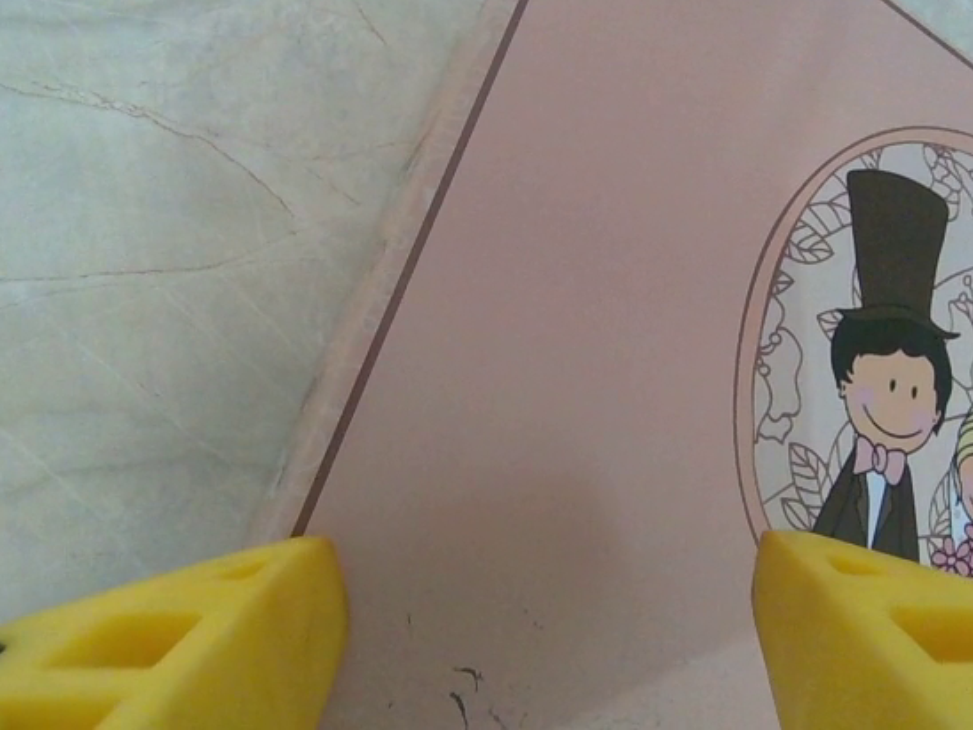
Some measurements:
1. Left of the end effector or right of it, where's the cartoon couple?
Right
2. How far ahead of the fingertips, along the gripper's axis, is the cartoon couple? Measure in inches.
Roughly 1.9 in
